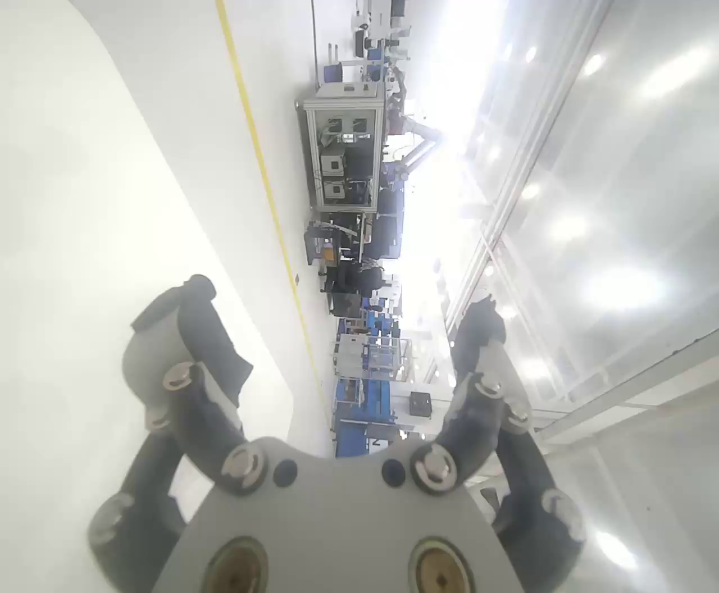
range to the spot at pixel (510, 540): 66 millimetres
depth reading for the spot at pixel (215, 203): 1432 millimetres
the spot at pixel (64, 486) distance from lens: 238 millimetres
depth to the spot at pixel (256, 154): 1834 millimetres
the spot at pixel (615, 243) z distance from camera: 3149 millimetres
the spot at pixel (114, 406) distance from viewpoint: 284 millimetres
